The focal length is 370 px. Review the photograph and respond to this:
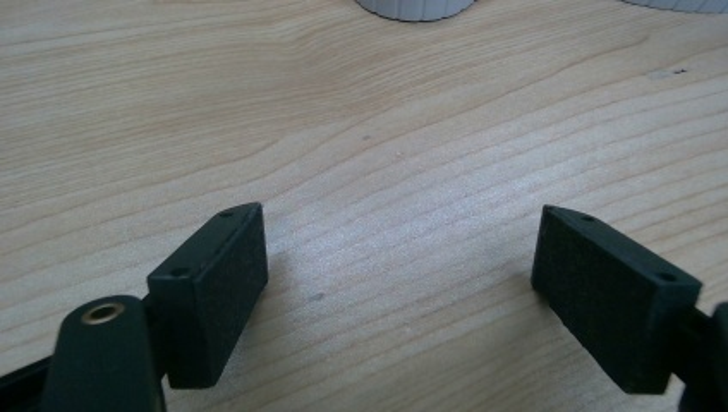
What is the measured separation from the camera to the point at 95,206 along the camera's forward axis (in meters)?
0.118

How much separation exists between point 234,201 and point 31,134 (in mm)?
81

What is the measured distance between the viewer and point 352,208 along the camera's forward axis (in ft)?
0.389

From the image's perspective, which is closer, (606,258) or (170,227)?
(606,258)

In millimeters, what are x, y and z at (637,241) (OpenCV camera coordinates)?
(84, 11, 114)

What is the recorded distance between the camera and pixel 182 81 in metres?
0.143

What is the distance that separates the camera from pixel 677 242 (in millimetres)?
113

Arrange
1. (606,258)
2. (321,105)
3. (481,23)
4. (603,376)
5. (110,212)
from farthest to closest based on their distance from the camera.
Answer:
1. (481,23)
2. (321,105)
3. (110,212)
4. (603,376)
5. (606,258)

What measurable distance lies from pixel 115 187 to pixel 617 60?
194 millimetres

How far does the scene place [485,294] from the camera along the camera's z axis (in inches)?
4.19

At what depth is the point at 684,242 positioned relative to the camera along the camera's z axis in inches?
4.46

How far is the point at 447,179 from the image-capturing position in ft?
0.406

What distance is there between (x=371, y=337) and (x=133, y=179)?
0.093 meters

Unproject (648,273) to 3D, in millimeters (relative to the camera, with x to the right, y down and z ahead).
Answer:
(47, 11, 61)

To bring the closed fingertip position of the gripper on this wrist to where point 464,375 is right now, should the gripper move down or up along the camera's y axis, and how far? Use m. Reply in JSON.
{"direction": "down", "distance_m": 0.037}

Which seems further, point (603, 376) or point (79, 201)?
point (79, 201)

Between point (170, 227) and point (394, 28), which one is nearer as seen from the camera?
point (170, 227)

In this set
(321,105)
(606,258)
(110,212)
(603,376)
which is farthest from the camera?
(321,105)

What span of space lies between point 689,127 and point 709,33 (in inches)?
2.29

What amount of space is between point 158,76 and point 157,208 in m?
0.060

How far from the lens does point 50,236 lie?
114mm

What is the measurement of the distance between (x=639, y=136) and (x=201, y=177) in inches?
6.05

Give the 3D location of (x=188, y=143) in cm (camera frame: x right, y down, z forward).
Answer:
(-6.2, -2.2, 13.0)

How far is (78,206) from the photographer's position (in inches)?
4.65

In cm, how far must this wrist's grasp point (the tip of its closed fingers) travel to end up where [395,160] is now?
2.7

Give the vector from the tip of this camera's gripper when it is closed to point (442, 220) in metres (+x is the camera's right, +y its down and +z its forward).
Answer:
(0.015, -0.003, 0.004)

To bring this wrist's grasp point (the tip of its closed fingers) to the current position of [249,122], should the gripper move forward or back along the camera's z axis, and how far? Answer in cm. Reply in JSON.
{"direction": "forward", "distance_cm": 2.1}
